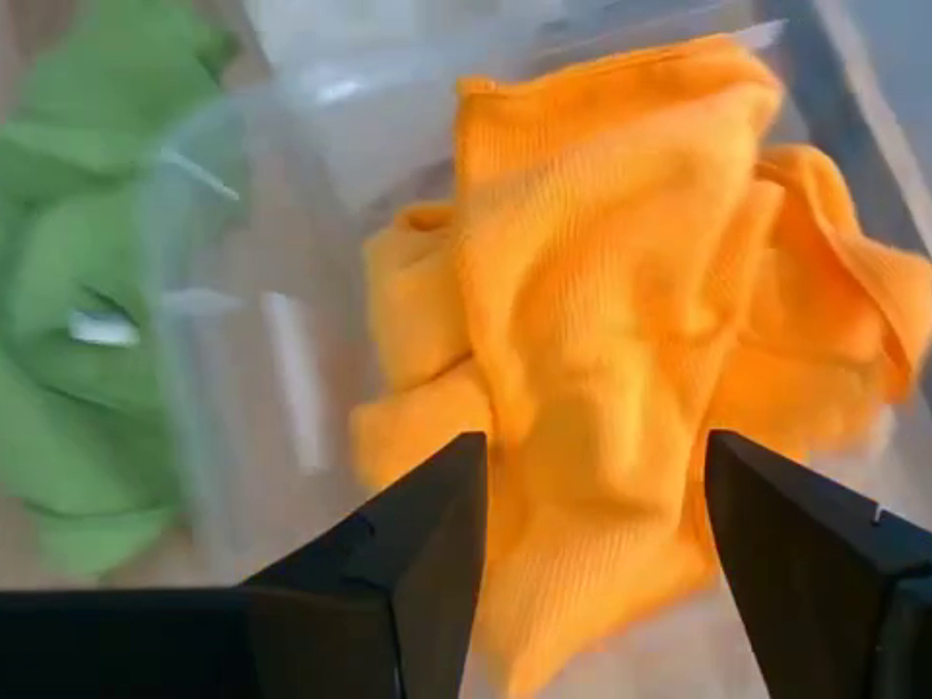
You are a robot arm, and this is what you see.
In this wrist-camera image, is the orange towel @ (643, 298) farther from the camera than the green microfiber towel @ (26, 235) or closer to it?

closer

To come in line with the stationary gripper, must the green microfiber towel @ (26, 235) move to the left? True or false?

false

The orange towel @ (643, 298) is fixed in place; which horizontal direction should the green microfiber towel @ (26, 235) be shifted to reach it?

right

